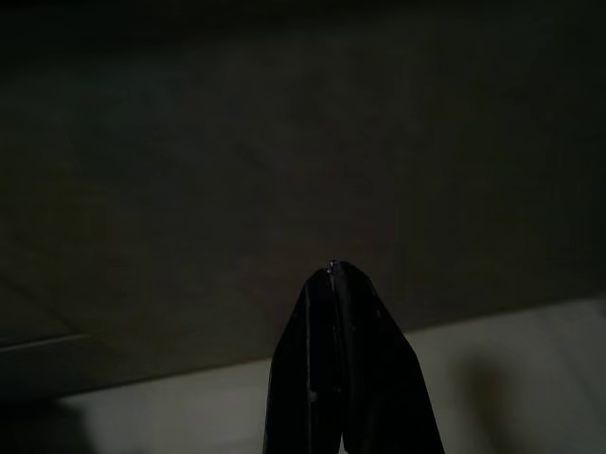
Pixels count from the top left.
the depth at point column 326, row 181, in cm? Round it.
39 centimetres
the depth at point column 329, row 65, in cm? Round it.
29 centimetres
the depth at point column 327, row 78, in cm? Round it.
30 centimetres
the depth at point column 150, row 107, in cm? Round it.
30 centimetres
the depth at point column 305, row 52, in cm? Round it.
28 centimetres
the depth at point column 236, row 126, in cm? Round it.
32 centimetres
